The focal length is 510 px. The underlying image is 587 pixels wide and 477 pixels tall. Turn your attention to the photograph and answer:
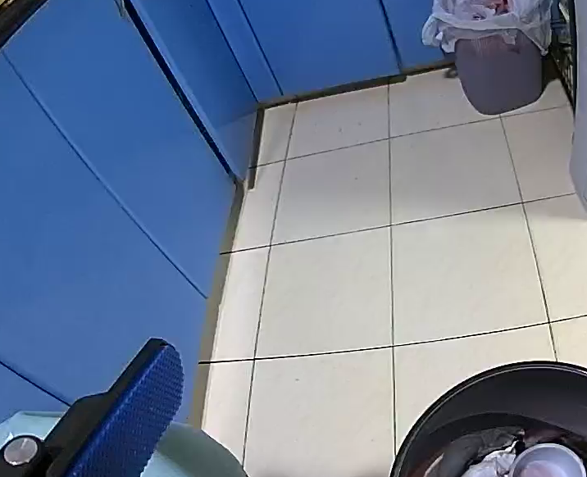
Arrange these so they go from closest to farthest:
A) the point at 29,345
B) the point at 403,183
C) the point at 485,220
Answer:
1. the point at 29,345
2. the point at 485,220
3. the point at 403,183

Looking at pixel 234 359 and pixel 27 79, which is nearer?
pixel 27 79

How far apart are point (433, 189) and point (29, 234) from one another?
85.1 centimetres

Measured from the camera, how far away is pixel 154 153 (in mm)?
1016

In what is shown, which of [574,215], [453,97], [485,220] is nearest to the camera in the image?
[574,215]

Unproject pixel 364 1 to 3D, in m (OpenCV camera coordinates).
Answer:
(0.171, -0.628, 1.231)

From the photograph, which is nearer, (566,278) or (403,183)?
(566,278)

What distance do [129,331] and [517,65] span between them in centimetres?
102.4

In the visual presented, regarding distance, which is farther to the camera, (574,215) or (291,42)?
(291,42)

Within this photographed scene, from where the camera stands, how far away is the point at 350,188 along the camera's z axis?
4.066ft

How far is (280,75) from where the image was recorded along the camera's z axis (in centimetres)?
146.8

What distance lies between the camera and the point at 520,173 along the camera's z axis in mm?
1056

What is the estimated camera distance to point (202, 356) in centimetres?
107.8

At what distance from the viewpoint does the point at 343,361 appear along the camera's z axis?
958 mm

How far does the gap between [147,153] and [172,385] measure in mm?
946

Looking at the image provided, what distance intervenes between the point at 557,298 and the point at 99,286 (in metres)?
0.82

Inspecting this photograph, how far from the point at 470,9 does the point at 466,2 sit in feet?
0.10

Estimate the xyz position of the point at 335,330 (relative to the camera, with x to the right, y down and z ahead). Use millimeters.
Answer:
(82, 185, 1008)

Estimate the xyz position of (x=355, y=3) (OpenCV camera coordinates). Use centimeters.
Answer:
(14.8, -62.5, 124.4)

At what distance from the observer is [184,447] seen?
340mm

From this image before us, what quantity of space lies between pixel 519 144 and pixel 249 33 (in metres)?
0.80

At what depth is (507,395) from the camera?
0.41 meters

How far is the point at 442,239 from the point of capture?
1.04 metres
